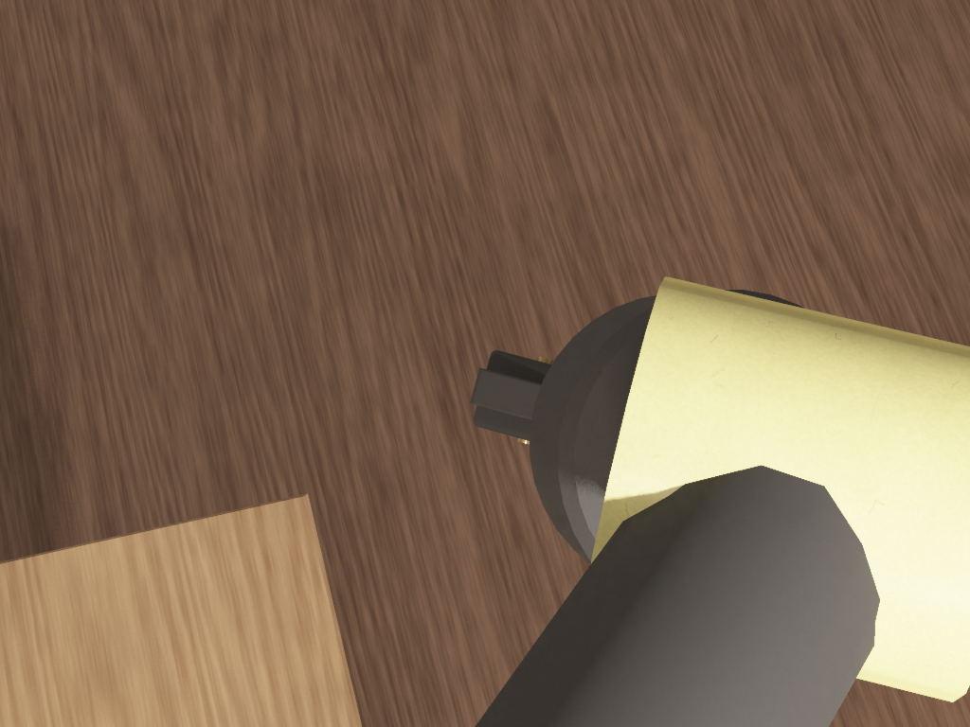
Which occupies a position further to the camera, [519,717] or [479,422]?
[479,422]

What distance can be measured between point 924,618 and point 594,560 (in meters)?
0.053

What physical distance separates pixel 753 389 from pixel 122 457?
1658 millimetres

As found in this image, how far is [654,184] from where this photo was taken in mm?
2098

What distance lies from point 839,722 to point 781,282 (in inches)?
17.57

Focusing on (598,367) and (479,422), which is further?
(479,422)

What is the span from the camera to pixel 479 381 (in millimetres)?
559

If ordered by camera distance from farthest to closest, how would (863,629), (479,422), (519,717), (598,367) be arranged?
(479,422) → (598,367) → (863,629) → (519,717)

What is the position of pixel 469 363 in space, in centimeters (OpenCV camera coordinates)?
(-1.5, 0.0, 199.9)

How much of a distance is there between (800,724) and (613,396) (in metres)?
0.125

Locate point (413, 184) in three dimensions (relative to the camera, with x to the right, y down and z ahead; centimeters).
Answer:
(-7.1, -17.9, 209.5)

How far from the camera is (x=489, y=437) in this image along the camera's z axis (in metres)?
1.962

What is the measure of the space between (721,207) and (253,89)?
492mm

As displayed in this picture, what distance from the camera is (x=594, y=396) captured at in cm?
42.9

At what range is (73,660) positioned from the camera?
95.6 centimetres

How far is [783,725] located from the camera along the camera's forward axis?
31.2cm

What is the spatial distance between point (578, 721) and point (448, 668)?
1.572m

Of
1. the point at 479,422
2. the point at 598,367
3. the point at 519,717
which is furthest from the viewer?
the point at 479,422

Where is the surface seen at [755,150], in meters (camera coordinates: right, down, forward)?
(0.273, -0.214, 2.118)

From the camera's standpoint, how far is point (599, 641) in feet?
1.018

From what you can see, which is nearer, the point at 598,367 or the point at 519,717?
the point at 519,717

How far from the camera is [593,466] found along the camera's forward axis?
1.407ft

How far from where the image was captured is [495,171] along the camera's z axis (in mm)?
2103
